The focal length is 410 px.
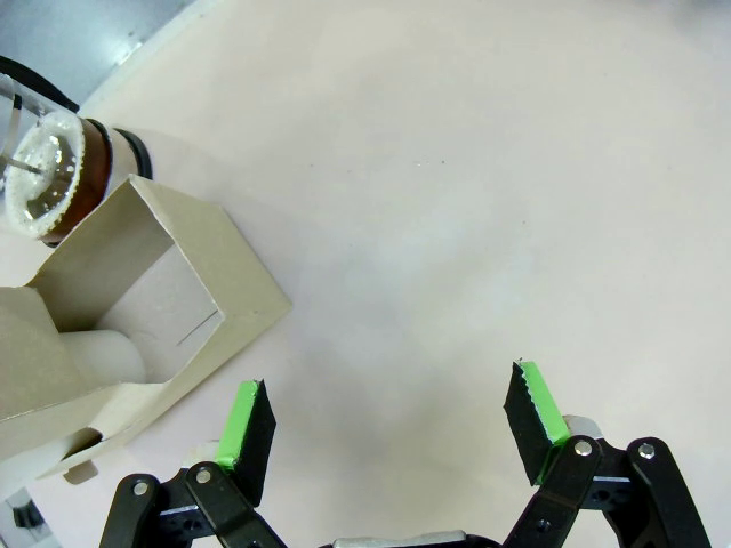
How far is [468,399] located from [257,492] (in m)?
0.154

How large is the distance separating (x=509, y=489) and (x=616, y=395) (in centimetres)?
8.8

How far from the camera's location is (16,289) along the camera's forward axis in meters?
0.160

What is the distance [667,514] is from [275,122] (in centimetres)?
27.9

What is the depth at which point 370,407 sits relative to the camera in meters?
0.240

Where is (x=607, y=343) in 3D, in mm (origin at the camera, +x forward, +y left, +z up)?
(220, -147, -38)

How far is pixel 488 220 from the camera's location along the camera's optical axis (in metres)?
0.235

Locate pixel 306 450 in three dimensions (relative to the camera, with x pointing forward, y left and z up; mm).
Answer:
(244, 37, -107)

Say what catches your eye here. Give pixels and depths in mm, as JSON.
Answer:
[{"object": "dark drink", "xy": [58, 170], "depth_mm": 186}, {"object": "brown cardboard carrier", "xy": [171, 303], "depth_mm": 262}]

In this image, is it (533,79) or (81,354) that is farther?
(533,79)

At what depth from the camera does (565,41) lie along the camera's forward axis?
23.2 centimetres

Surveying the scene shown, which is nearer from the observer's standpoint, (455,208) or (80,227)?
(80,227)

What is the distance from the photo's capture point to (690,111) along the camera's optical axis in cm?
21.5

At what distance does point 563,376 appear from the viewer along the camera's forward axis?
8.80 inches

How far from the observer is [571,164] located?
0.229 meters

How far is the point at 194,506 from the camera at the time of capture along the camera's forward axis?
0.278ft

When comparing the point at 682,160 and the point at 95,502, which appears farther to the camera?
the point at 95,502

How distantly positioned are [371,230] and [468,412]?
0.403 ft
